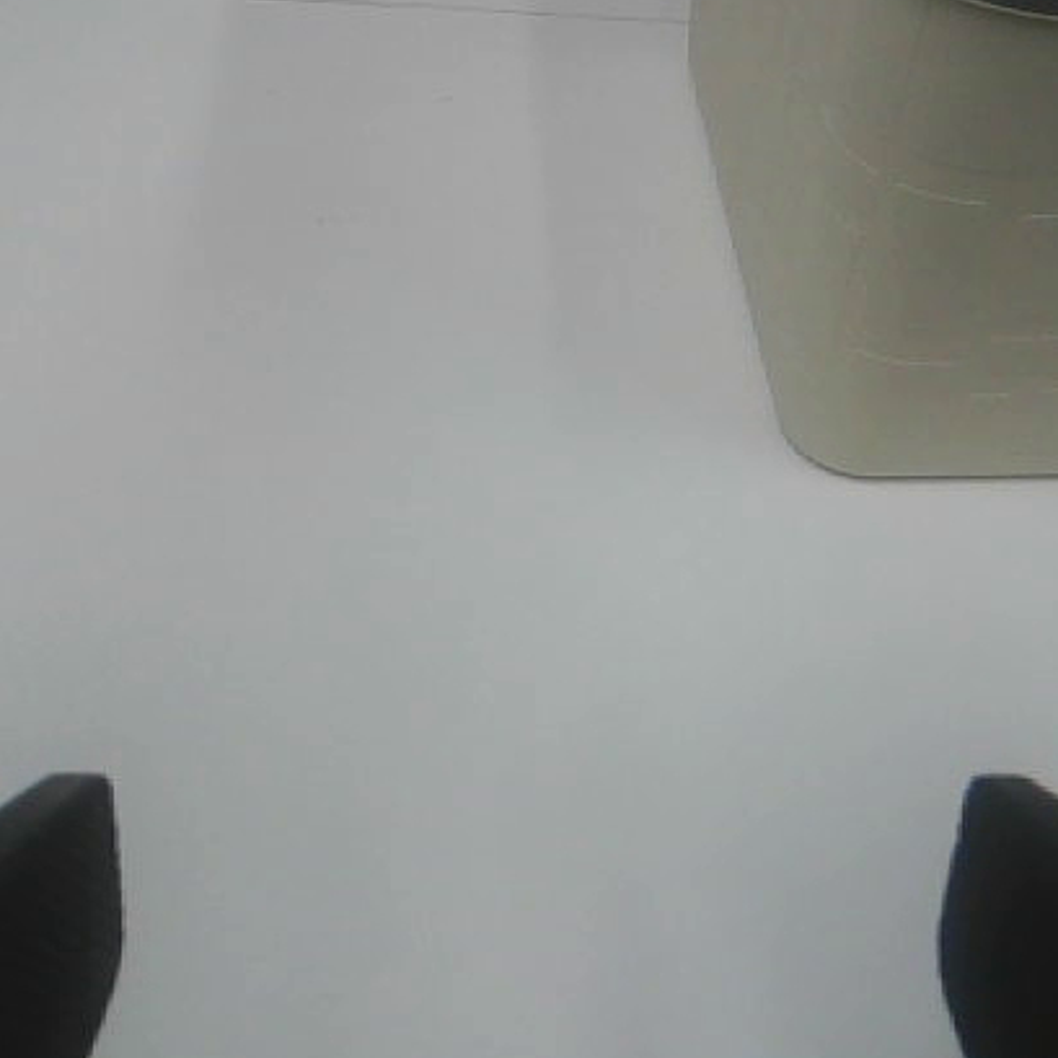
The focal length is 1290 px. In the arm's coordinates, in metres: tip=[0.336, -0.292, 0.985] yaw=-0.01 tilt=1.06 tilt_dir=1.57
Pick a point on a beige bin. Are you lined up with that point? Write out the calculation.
Beige bin: at (1028, 247)
Spot straight below the gripper: below the image
Gap right in the image ≈ 0.155 m
Gap up in the image ≈ 0.270 m
Image right, in the arm's axes = (cos(yaw), sin(yaw)) = (cos(-0.01), sin(-0.01)) = (1.000, -0.010)
Image up, in the arm's axes = (-sin(yaw), cos(yaw)) = (0.010, 1.000)
Move = gap right · image right + gap up · image up = 0.155 · (1.000, -0.010) + 0.270 · (0.010, 1.000) = (0.158, 0.268) m
Goal = tip + move = (0.336, -0.292) + (0.158, 0.268) = (0.494, -0.024) m
Distance to move = √(0.158² + 0.268²) = 0.311 m
Lined up (within 0.02 m)? 0.311 ≥ 0.02, so no
